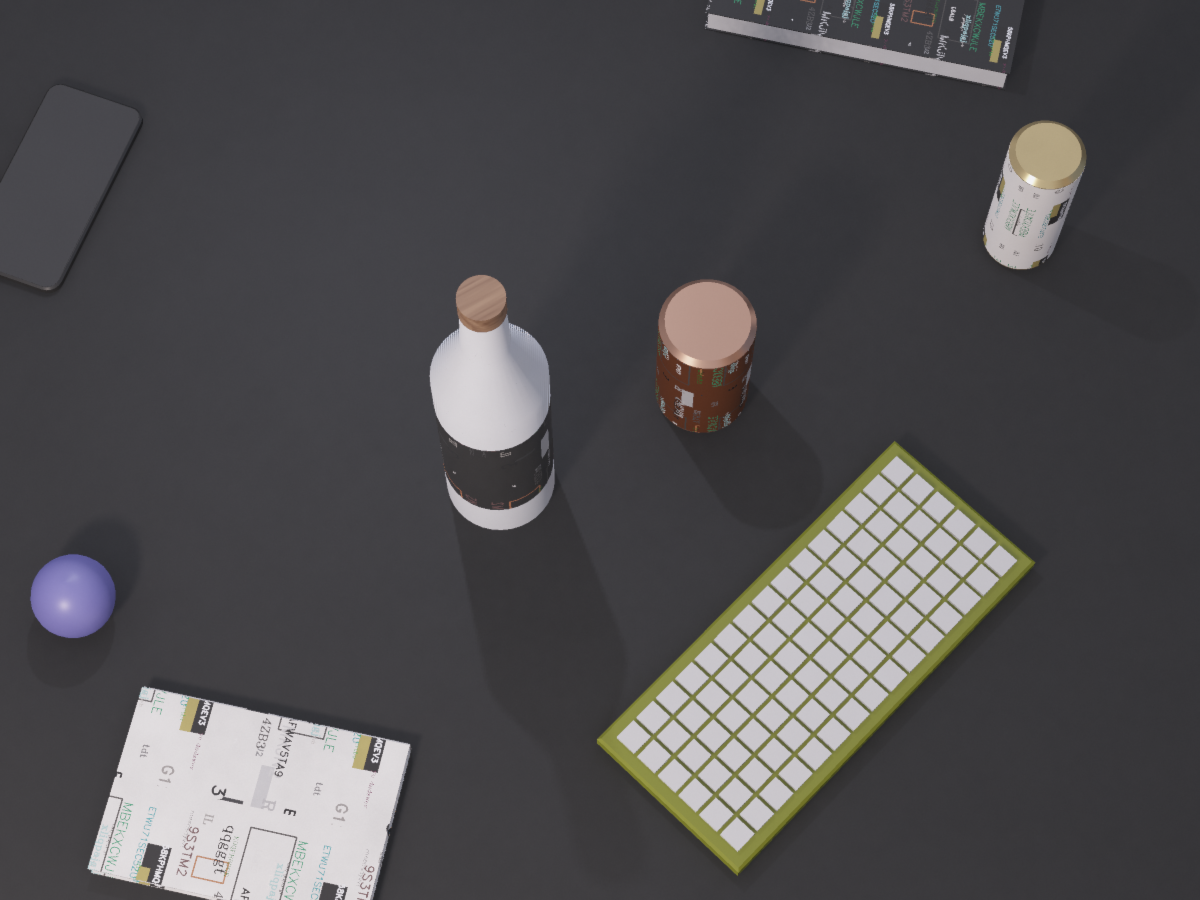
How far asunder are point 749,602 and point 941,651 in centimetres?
13.5

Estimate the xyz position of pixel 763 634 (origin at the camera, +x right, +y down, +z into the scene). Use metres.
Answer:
(0.111, 0.126, 1.697)

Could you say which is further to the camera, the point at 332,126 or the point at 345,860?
the point at 332,126

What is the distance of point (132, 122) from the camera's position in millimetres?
1854

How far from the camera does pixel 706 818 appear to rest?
64.97 inches

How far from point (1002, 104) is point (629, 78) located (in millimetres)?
280

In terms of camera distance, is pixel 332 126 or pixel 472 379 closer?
pixel 472 379

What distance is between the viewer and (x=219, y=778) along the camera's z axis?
1.665m

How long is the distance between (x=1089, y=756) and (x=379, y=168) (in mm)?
667

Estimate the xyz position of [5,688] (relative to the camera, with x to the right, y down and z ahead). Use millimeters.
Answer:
(-406, 163, 1702)

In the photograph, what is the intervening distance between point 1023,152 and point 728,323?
0.238 m

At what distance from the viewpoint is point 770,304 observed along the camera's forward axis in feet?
5.928

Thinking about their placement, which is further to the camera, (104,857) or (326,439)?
(326,439)

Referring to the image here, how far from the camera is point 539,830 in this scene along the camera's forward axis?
5.462 ft

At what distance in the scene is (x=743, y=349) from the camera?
1.663m

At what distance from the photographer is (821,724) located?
1.677m

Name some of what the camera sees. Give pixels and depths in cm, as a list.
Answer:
- book (248,804): 165.8 cm
- bottle (493,412): 156.0 cm

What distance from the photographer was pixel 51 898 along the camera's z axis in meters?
1.649
